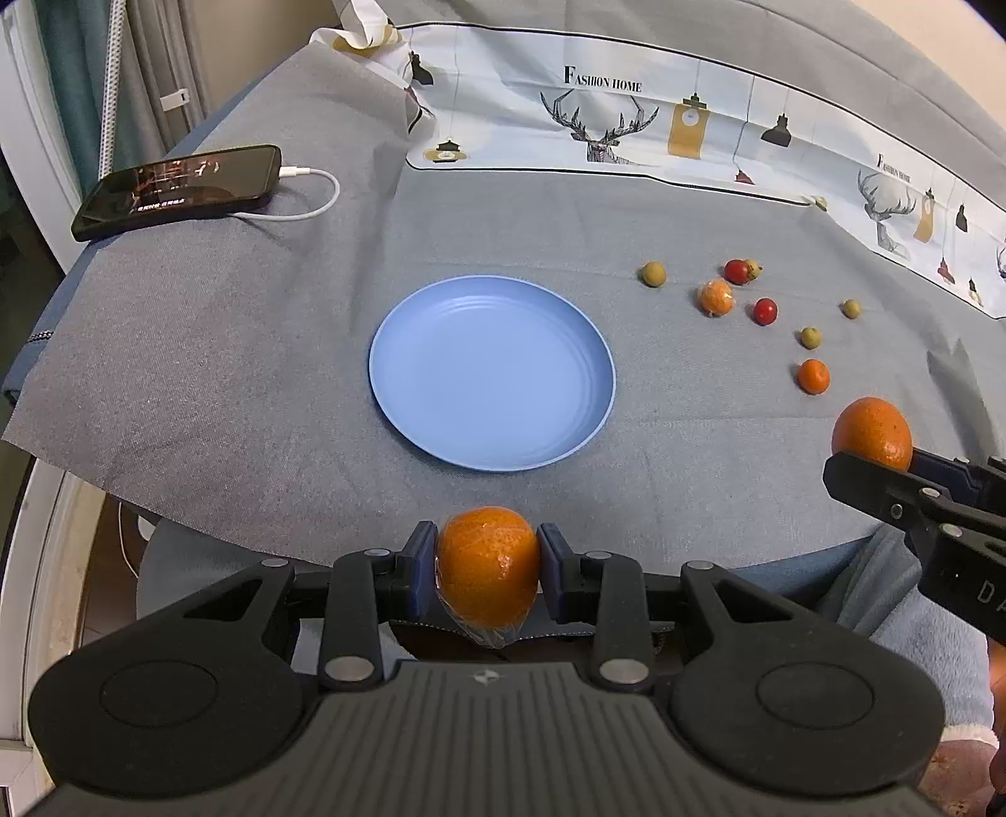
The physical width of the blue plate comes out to twenty centimetres.
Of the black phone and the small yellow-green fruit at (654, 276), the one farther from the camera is the small yellow-green fruit.
